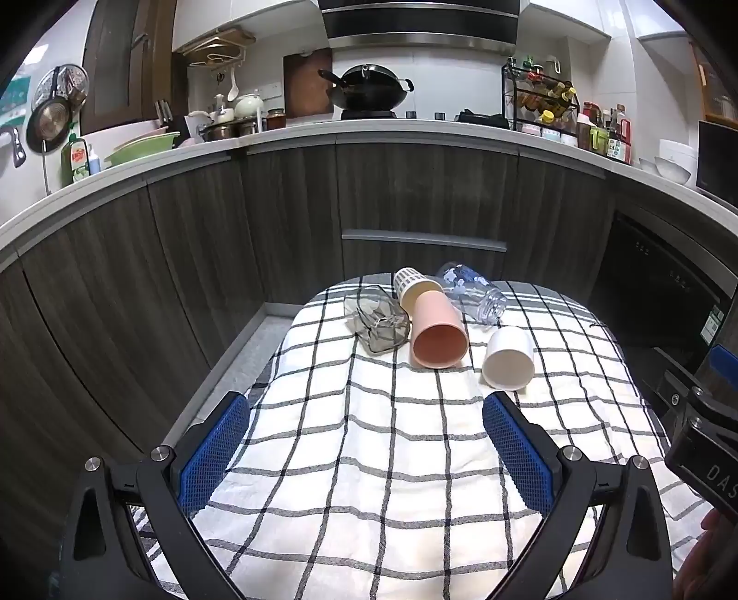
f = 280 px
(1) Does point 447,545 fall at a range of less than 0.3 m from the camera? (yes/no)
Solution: yes
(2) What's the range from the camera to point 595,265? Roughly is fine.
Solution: Somewhere near 0.81 m.
